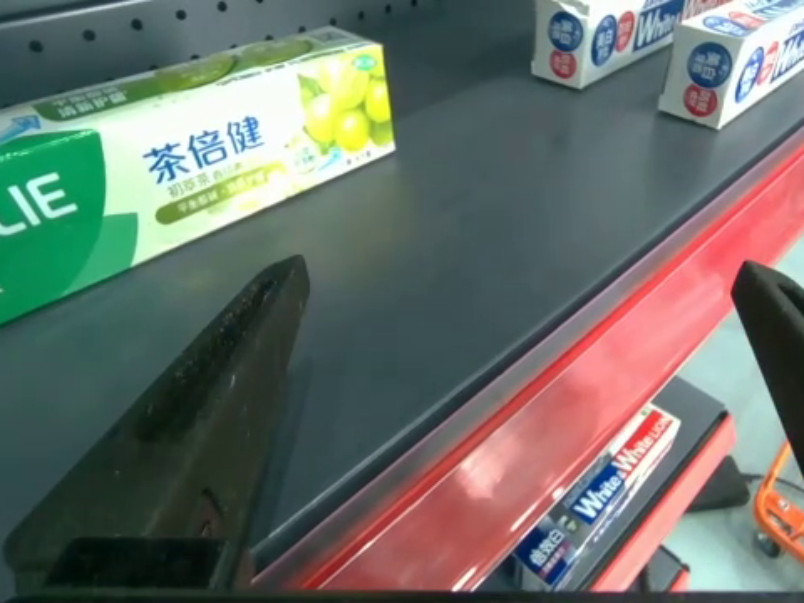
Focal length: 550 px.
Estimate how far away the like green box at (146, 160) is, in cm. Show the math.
True size ≈ 6.2 cm
Edge pixels: (111, 81), (183, 243)
Size in the image = √((183 - 111)² + (243 - 81)²) = 177 px
Depth = focal length · true size / size in the image = 550 · 6.2 / 177 = 19.3 cm
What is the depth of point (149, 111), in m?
0.19
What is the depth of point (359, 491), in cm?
14.2
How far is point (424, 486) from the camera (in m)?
0.15
